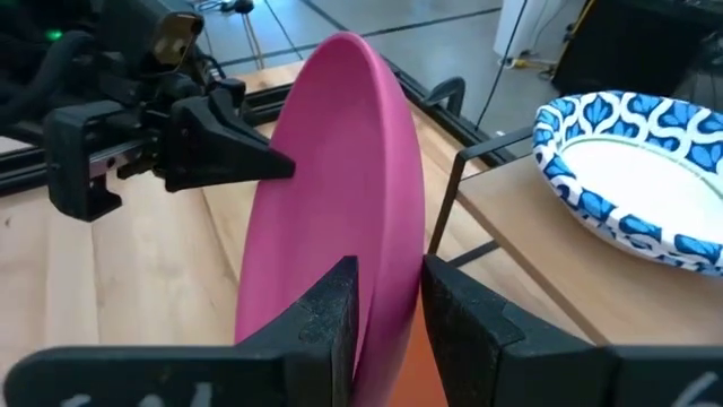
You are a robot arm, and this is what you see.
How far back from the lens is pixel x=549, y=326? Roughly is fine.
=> Pixel x=549, y=326 sits about 7 cm away.
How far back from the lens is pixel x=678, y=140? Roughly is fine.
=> Pixel x=678, y=140 sits about 32 cm away.
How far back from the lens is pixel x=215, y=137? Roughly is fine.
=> Pixel x=215, y=137 sits about 23 cm away.
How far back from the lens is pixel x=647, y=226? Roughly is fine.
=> Pixel x=647, y=226 sits about 22 cm away.
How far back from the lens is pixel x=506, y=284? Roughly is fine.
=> Pixel x=506, y=284 sits about 41 cm away.
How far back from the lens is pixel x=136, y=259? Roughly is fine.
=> Pixel x=136, y=259 sits about 42 cm away.
